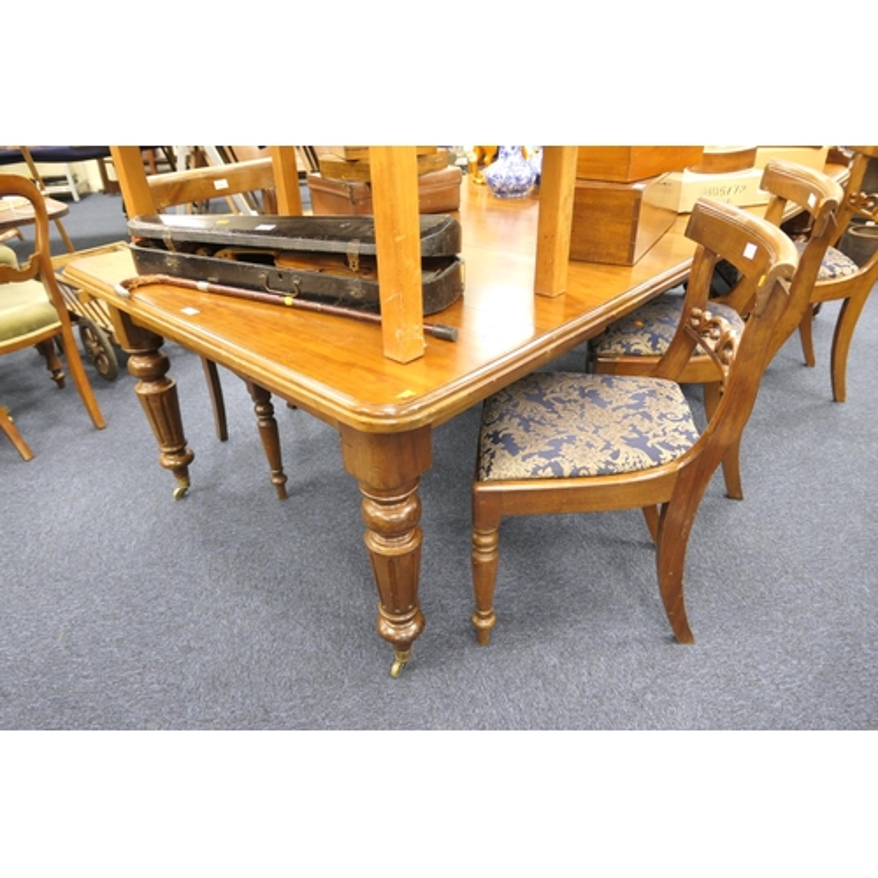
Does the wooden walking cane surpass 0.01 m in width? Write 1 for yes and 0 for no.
1

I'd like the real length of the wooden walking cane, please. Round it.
0.8 m

